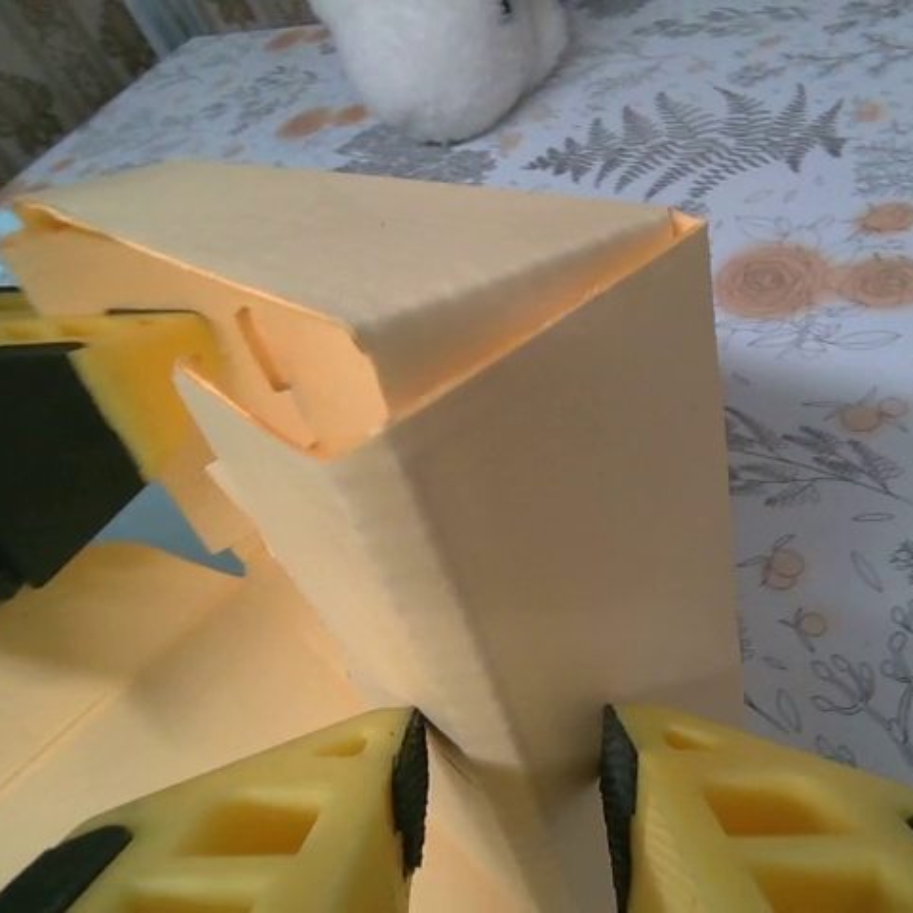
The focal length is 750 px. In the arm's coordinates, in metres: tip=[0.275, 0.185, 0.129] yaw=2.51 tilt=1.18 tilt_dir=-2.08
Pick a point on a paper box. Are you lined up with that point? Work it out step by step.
Paper box: at (465, 423)
Going straight down, the gripper lands at: (515, 739)
Gap right in the picture ≈ 0.009 m (measured in the arm's xy plane; from this camera angle, the point appears left of the landing spot)
Gap up in the picture ≈ 0.011 m
Picture right, in the arm's axes = (cos(yaw), sin(yaw)) = (cos(2.51), sin(2.51)) = (-0.807, 0.590)
Picture up, in the arm's axes = (-sin(yaw), cos(yaw)) = (-0.590, -0.807)
Move = gap right × picture right + gap up × picture up = 0.009 × (-0.807, 0.590) + 0.011 × (-0.590, -0.807) = (-0.014, -0.004) m
Goal = tip + move = (0.275, 0.185) + (-0.014, -0.004) = (0.261, 0.181) m
Length of the move = √((-0.014)² + (-0.004)²) = 0.015 m
Lined up (within 0.02 m)? 0.015 < 0.02, so yes
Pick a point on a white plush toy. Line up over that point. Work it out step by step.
White plush toy: at (438, 67)
Going straight down, the gripper lands at: (515, 739)
Gap right in the picture ≈ -0.048 m
Gap up in the picture ≈ 0.372 m
Picture right, in the arm's axes = (cos(yaw), sin(yaw)) = (cos(2.51), sin(2.51)) = (-0.807, 0.590)
Picture up, in the arm's axes = (-sin(yaw), cos(yaw)) = (-0.590, -0.807)
Move = gap right × picture right + gap up × picture up = -0.048 × (-0.807, 0.590) + 0.372 × (-0.590, -0.807) = (-0.181, -0.329) m
Goal = tip + move = (0.275, 0.185) + (-0.181, -0.329) = (0.094, -0.144) m
Length of the move = √((-0.181)² + (-0.329)²) = 0.376 m
Already lined up (within 0.02 m)? 0.376 ≥ 0.02, so no
